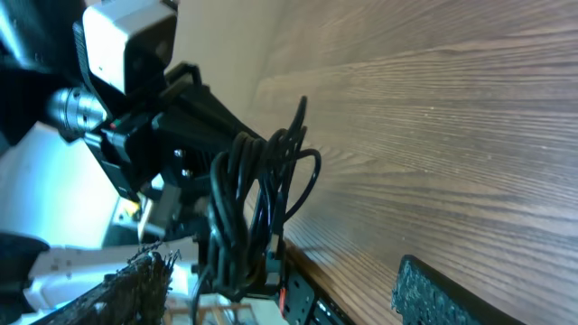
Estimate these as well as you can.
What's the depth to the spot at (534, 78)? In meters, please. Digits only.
0.272
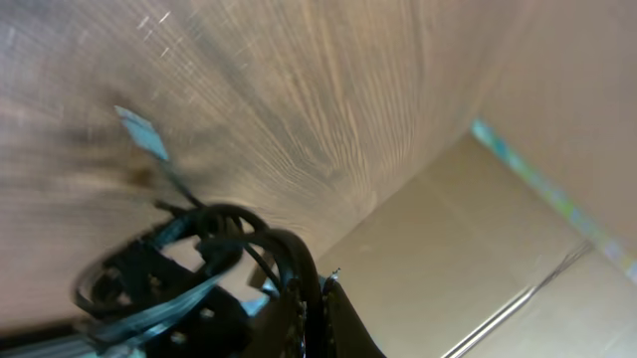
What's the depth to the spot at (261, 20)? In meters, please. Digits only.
0.203
